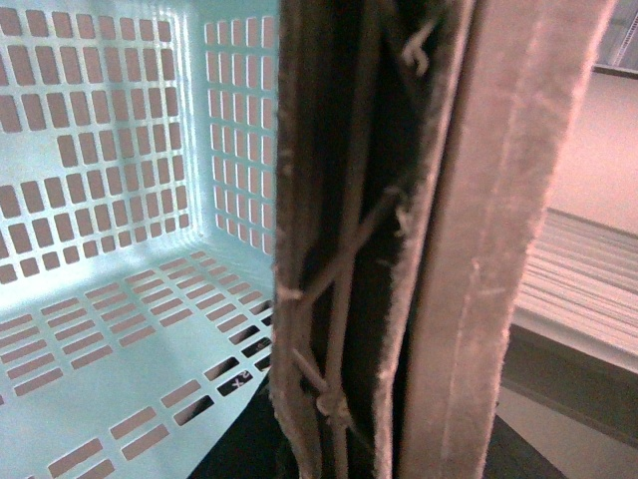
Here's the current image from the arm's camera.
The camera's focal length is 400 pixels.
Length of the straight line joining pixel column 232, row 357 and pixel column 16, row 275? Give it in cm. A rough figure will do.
About 17 centimeters
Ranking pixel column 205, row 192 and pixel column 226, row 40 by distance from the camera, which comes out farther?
Pixel column 205, row 192
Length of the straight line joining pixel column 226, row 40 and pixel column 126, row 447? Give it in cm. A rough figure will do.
About 28 centimeters
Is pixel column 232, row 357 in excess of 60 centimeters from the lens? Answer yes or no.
No
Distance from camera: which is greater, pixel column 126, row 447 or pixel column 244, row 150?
Pixel column 244, row 150
